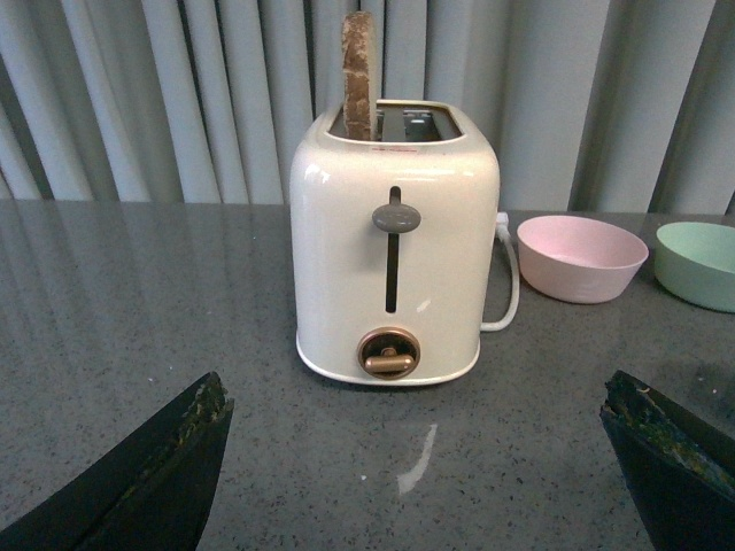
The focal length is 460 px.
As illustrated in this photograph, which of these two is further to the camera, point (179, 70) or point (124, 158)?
point (124, 158)

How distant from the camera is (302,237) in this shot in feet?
0.872

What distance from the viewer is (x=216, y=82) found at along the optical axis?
0.544 meters

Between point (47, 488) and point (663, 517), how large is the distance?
29.2cm

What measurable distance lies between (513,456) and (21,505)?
271 mm

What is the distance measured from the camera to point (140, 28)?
533 mm

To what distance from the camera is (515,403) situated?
30.8 cm

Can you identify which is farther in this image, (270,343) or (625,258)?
(625,258)

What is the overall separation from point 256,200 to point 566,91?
0.416 metres

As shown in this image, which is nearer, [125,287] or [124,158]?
[125,287]

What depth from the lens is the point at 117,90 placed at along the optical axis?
0.566 m

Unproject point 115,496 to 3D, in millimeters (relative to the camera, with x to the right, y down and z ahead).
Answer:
(-36, 30, 64)

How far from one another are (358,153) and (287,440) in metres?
0.174

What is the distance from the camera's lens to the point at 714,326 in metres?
0.392

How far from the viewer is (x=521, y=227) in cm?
45.6

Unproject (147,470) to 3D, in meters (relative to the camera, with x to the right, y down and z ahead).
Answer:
(-0.034, 0.029, 0.070)

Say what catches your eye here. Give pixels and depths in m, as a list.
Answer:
- toaster (391, 264): 0.254 m

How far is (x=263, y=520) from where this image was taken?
0.233m
